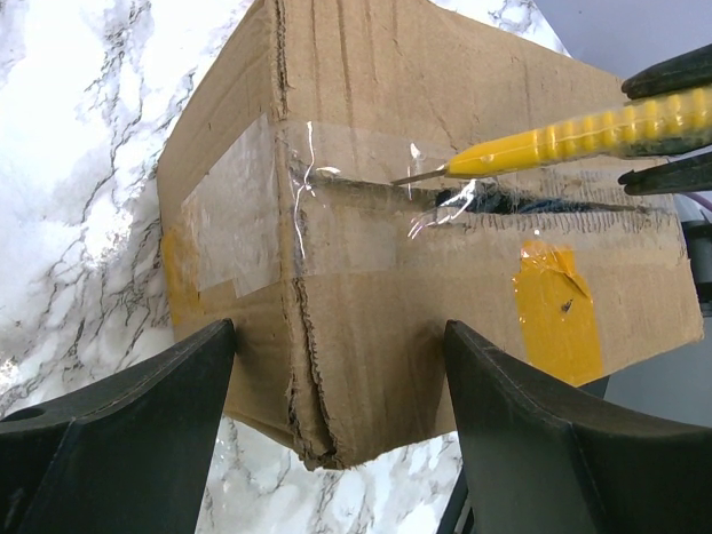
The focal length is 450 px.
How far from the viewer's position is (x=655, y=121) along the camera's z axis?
0.300 ft

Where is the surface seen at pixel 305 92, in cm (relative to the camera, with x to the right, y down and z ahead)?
(-1.5, -5.1, 13.0)

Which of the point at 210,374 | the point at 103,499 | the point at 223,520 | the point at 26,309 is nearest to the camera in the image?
the point at 103,499

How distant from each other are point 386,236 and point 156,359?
0.075 m

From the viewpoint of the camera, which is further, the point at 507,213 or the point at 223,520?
the point at 223,520

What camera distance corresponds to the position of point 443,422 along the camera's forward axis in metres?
0.144

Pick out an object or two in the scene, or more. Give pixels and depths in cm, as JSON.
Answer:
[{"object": "yellow sticker", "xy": [559, 320], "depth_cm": 18.5}, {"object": "box", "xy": [421, 246], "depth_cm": 15.0}]

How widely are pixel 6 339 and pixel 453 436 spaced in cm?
32.0

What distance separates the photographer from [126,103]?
10.83 inches

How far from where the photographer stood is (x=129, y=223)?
0.872 feet

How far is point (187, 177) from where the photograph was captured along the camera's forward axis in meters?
0.202

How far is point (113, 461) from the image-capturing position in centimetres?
7.6

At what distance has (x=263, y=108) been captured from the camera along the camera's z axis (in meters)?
0.131

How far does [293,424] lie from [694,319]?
245 mm

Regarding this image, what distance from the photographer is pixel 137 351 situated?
0.845 ft

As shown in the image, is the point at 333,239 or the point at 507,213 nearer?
the point at 333,239

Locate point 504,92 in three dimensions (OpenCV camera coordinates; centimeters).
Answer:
(6.2, -7.3, 18.7)

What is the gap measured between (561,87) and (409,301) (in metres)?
0.140
